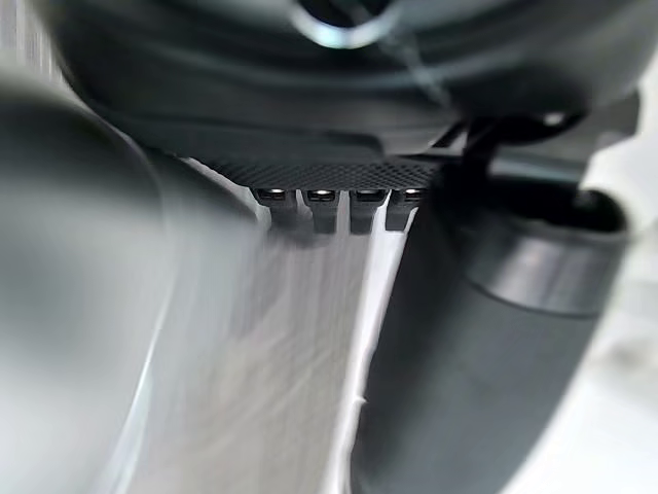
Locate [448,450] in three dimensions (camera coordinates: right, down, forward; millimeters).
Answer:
(22, 39, 65)

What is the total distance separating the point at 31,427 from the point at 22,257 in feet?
0.205

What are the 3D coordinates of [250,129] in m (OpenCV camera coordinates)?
(-0.017, -0.025, 0.057)

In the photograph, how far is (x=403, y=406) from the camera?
6.7 cm

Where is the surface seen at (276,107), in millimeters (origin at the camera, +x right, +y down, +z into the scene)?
(-11, -26, 51)

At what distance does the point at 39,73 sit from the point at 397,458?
0.184 m

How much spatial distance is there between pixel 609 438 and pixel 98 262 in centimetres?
26.9

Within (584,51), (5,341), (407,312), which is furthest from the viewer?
(5,341)

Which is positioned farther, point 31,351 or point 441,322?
point 31,351

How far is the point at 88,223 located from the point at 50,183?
0.017 meters

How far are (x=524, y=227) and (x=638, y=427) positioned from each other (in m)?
0.208

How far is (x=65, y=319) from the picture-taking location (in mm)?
107

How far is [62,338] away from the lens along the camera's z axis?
107 mm

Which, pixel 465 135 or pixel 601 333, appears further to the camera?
pixel 601 333

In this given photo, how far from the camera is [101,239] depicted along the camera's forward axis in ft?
0.375

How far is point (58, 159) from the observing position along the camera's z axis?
0.319 feet

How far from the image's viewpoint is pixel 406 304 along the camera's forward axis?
0.066m

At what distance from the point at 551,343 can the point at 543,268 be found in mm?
15

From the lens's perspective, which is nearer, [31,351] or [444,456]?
[444,456]

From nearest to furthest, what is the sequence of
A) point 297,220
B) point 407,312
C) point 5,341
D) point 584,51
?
point 584,51
point 407,312
point 5,341
point 297,220

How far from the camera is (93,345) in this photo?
118mm

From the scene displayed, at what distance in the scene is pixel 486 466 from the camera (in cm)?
6.4

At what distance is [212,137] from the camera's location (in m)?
0.061
